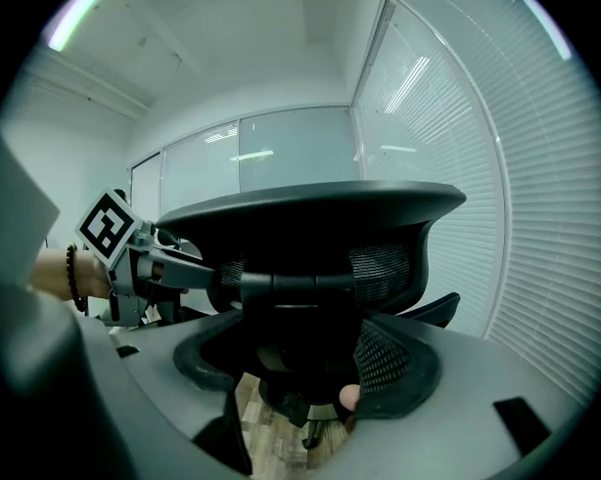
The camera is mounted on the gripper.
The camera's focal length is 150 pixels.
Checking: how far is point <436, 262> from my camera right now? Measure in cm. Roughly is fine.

Roughly 55 cm

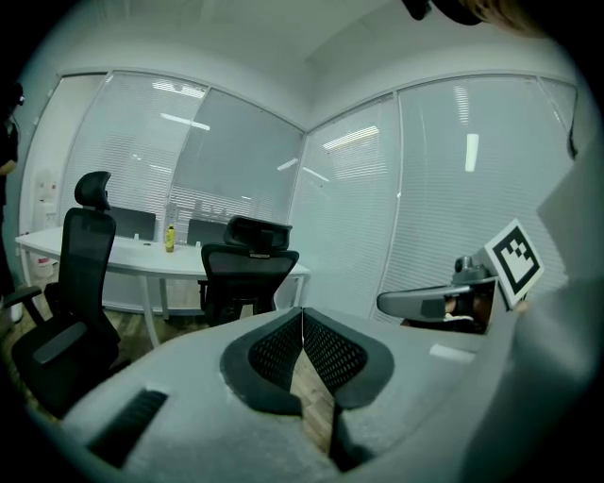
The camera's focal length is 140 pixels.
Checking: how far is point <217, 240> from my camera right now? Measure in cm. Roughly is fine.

Roughly 128 cm

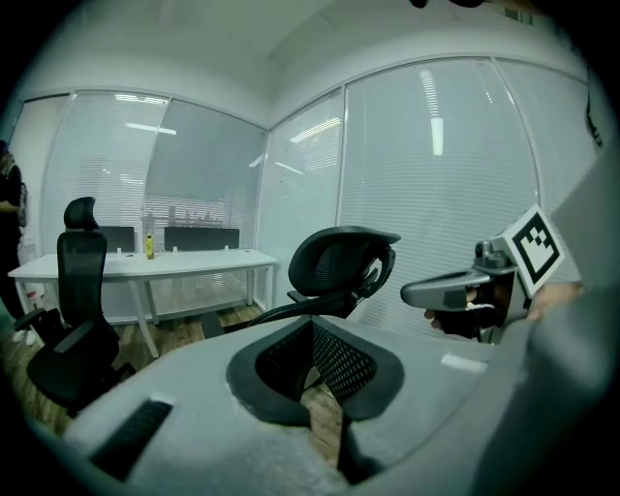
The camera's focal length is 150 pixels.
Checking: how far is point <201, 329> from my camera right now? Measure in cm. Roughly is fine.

Roughly 118 cm

